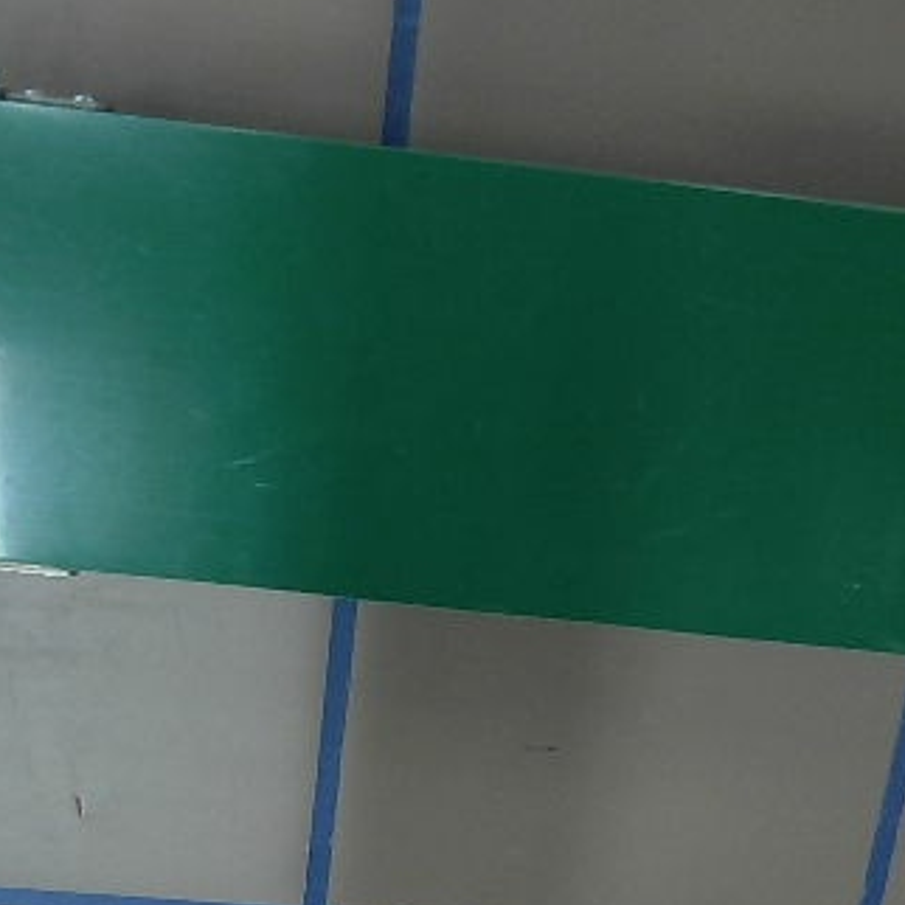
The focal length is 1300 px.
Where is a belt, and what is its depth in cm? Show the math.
Pixel: (526, 358)
Edge pixels: (450, 606), (494, 164)
Size in the image = √((494 - 450)² + (606 - 164)²) = 444 px
Real size ≈ 14.6 cm
Distance = focal length × real size / size in the image = 1300 × 14.6 / 444 = 42.7 cm
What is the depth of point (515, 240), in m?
0.42
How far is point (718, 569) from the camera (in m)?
0.45
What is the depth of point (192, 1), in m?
0.47
